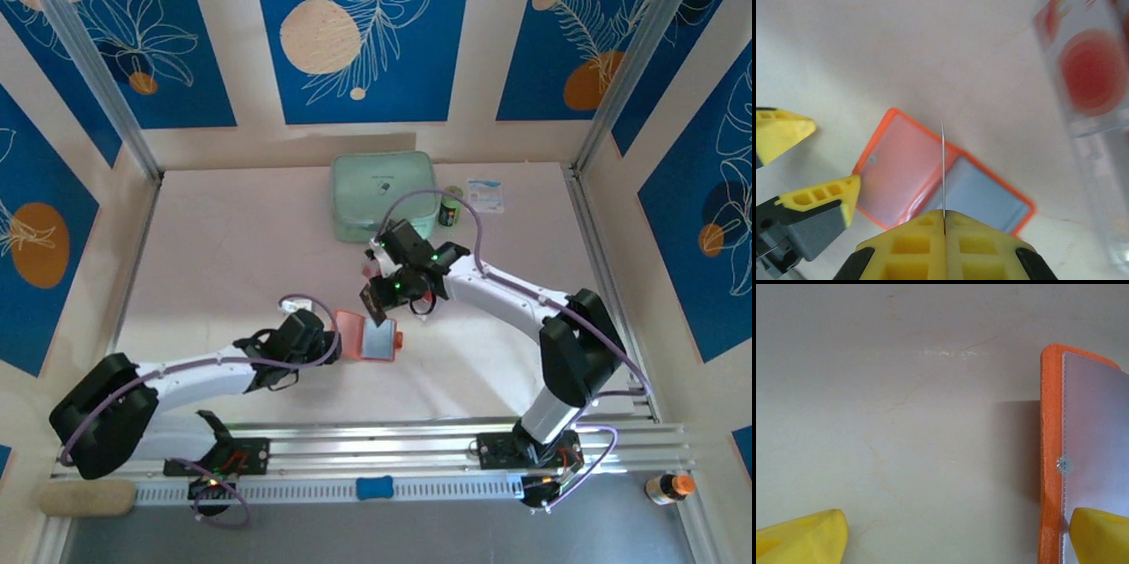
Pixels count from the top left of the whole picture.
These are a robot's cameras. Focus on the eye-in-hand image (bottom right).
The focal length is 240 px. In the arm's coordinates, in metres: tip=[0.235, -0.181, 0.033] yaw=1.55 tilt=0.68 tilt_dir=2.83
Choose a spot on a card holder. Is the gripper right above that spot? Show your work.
Card holder: pixel (1050, 437)
Spot straight below the gripper: (949, 514)
Error right in the picture ≈ 0.036 m
Error up in the picture ≈ 0.033 m
Picture right, in the arm's axes = (cos(yaw), sin(yaw)) = (cos(1.55), sin(1.55)) = (0.021, 1.000)
Picture up, in the arm's axes = (-sin(yaw), cos(yaw)) = (-1.000, 0.021)
Move = error right * picture right + error up * picture up = 0.036 * (0.021, 1.000) + 0.033 * (-1.000, 0.021) = (-0.032, 0.037) m
New position = tip + move = (0.235, -0.181) + (-0.032, 0.037) = (0.203, -0.144) m
Length of the move = sqrt((-0.032)^2 + 0.037^2) = 0.049 m
Lined up (within 0.02 m)? 0.049 >= 0.02, so no
